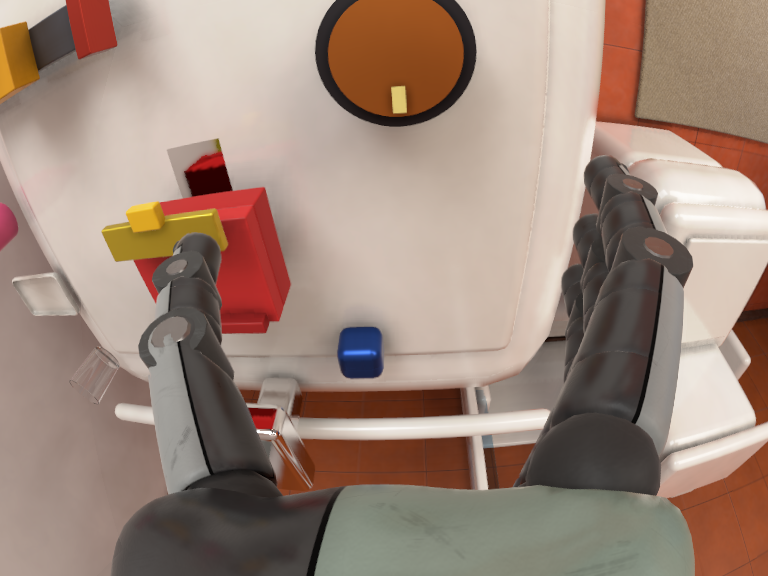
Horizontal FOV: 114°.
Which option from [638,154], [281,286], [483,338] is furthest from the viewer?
[638,154]

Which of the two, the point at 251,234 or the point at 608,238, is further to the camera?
the point at 251,234

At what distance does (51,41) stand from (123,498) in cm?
140.8

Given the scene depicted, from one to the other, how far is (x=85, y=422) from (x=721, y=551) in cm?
233.0

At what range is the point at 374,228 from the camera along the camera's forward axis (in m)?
0.421

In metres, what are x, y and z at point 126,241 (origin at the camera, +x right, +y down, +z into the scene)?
(-0.218, -0.039, 0.276)

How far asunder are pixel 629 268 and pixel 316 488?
150.4 centimetres

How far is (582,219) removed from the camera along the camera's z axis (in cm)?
12.5

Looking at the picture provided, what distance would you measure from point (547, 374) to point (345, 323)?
1410 millimetres

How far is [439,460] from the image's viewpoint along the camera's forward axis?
1381 millimetres

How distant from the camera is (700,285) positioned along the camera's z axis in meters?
0.746

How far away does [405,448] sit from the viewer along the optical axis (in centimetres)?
143.5

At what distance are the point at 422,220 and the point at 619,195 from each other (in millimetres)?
329

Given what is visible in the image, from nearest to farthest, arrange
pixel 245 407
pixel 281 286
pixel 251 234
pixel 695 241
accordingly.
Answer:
pixel 245 407
pixel 251 234
pixel 281 286
pixel 695 241

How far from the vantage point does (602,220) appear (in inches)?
3.60

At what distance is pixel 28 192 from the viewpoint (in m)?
0.378

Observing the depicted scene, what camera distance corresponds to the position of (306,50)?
299mm

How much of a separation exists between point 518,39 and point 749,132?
1670mm

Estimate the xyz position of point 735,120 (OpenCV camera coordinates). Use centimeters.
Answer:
(143.6, -68.5, 100.5)

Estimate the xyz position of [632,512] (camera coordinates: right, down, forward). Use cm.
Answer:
(2.5, 2.3, 2.9)

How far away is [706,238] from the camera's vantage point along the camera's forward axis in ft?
2.194

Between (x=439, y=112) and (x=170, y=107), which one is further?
(x=170, y=107)

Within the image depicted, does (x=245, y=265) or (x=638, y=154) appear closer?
(x=245, y=265)
